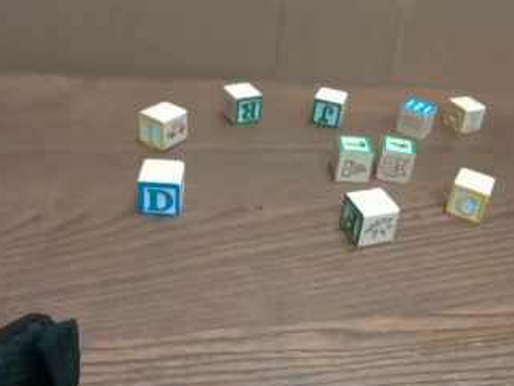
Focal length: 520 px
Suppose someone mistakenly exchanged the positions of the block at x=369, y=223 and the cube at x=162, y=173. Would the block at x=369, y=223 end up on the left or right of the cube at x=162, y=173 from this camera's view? left
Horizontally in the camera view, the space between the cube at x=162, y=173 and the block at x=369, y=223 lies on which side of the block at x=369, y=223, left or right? left
